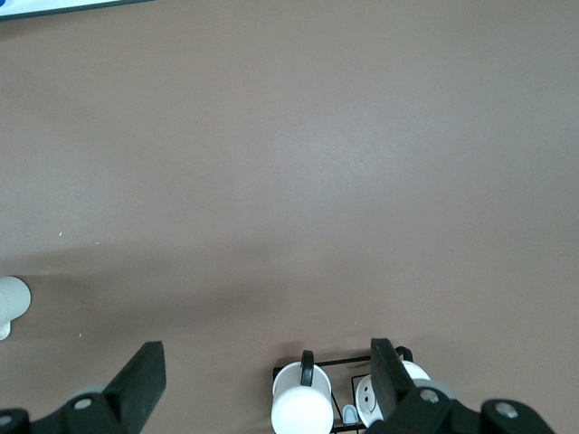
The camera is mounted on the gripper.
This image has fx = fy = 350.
- Along the direction of approach, how far does the white cup at pixel [302, 410] lie ahead of the tips? Measure in millimetres. Leave out the unit.
= 282
- How far above or below the gripper's pointing line is the white cup at pixel [302, 410] in the wrist camera image? Measure in millimetres. Leave out the unit. Positive means up.
= -236
- is the gripper right of the white cup at pixel [302, 410]
Answer yes or no.
= no
